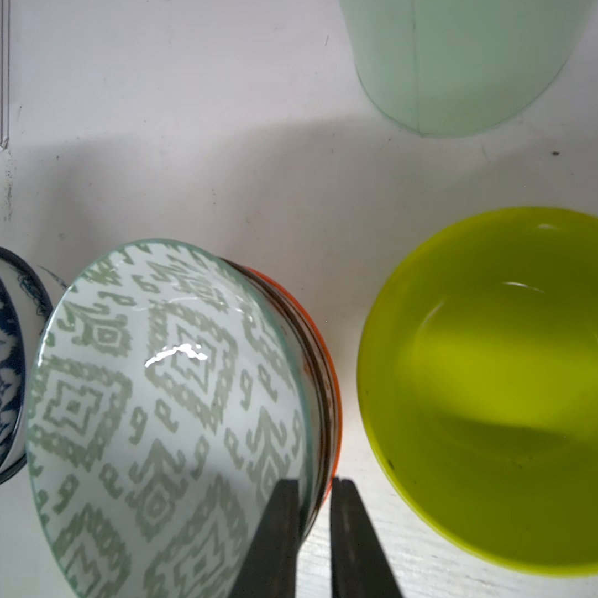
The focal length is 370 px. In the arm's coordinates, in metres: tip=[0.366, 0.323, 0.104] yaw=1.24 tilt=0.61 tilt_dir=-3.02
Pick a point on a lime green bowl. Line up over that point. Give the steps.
Lime green bowl: pixel (550, 389)
Spot straight below the gripper: (318, 486)
Offset right in the picture ≈ 0.079 m
Offset up in the picture ≈ 0.016 m
Picture right, in the arm's axes = (cos(yaw), sin(yaw)) = (cos(1.24), sin(1.24)) = (0.325, 0.946)
Picture up, in the arm's axes = (-sin(yaw), cos(yaw)) = (-0.946, 0.325)
Move = offset right · picture right + offset up · picture up = 0.079 · (0.325, 0.946) + 0.016 · (-0.946, 0.325) = (0.011, 0.080) m
Goal = tip + move = (0.366, 0.323) + (0.011, 0.080) = (0.377, 0.403) m
Length of the move = √(0.011² + 0.080²) = 0.081 m
Already lined up (within 0.02 m)? 0.081 ≥ 0.02, so no
